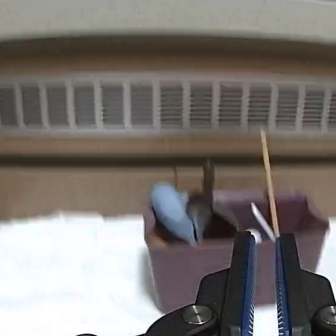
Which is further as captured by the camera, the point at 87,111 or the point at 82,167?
the point at 82,167

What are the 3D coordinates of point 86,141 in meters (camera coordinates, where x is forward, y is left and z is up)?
(0.485, 0.111, 0.033)

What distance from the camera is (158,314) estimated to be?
393mm

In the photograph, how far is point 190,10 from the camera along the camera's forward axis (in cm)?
38.8

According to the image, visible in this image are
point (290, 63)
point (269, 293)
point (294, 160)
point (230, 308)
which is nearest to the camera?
point (230, 308)

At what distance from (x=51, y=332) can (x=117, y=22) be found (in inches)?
13.80

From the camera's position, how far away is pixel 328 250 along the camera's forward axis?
1.543 feet

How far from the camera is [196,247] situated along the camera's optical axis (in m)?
0.346

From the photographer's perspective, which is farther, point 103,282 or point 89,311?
point 103,282

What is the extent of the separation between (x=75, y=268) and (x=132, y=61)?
0.271 meters

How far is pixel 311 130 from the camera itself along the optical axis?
0.471 meters

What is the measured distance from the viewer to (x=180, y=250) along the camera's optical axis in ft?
1.136

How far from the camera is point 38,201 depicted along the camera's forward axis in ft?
1.746

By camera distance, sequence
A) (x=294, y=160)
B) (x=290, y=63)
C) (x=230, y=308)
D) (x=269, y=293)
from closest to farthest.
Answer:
(x=230, y=308), (x=269, y=293), (x=290, y=63), (x=294, y=160)

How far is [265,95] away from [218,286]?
39.6 centimetres

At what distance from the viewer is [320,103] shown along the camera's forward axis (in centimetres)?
45.5

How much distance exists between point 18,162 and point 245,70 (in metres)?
0.348

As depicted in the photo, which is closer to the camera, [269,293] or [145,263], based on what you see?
[269,293]

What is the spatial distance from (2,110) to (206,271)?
341mm

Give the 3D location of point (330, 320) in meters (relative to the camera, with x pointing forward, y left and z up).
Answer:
(0.071, -0.034, -0.035)

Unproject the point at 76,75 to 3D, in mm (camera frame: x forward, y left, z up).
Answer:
(448, 120, 113)

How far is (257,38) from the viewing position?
0.400 m

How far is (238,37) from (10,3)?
0.287 meters
